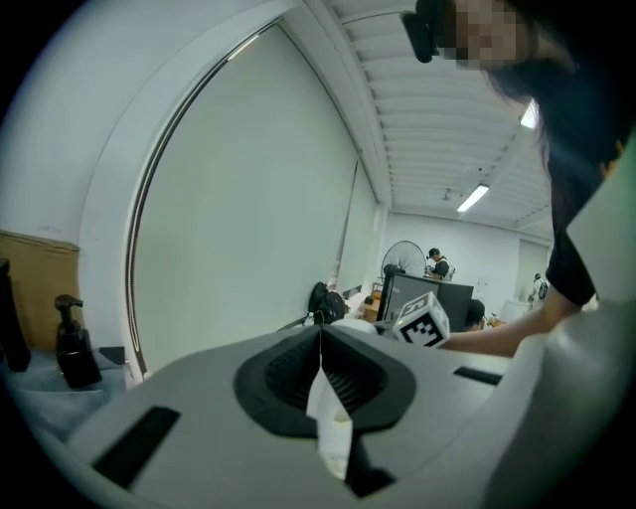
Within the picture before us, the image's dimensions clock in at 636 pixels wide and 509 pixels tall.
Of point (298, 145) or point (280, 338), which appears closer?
point (280, 338)

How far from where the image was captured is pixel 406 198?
125.61 inches

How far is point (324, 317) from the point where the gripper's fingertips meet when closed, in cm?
129.9

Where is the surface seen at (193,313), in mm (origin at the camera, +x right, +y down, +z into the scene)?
(-496, 242, 468)

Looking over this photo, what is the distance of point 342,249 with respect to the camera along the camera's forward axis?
1.788 m

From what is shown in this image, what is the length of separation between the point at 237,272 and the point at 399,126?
7.773 feet

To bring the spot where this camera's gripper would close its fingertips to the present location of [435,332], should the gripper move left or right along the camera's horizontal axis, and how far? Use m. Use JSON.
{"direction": "right", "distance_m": 0.160}

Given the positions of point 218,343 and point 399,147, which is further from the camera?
point 399,147

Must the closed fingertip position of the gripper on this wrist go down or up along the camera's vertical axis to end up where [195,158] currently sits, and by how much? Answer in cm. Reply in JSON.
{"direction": "up", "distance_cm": 38.6}

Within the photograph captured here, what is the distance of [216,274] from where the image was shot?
0.557 meters

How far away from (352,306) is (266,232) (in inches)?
72.70

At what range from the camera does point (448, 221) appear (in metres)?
3.117

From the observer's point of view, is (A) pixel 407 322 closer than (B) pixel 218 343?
Yes

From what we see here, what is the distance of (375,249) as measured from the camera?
124.25 inches

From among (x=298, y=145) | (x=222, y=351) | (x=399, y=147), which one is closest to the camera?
(x=222, y=351)

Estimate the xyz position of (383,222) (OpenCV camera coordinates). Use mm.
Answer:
(1437, -685, 3147)

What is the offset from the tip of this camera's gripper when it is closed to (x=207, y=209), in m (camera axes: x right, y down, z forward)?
(-0.426, -0.218, 0.366)

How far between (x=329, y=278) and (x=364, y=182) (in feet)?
5.282

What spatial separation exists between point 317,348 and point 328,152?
1432 millimetres

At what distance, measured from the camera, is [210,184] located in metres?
0.464

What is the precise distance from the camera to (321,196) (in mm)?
1193

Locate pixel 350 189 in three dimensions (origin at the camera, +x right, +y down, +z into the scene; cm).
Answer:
(38.8, -77.6, 172.5)

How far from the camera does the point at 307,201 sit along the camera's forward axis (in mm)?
1048

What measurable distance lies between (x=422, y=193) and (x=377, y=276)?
2.165 m

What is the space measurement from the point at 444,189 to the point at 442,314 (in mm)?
3474

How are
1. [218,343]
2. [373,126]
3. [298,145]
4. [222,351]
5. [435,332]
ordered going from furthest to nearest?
[373,126], [298,145], [218,343], [435,332], [222,351]

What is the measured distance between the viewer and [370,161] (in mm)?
1972
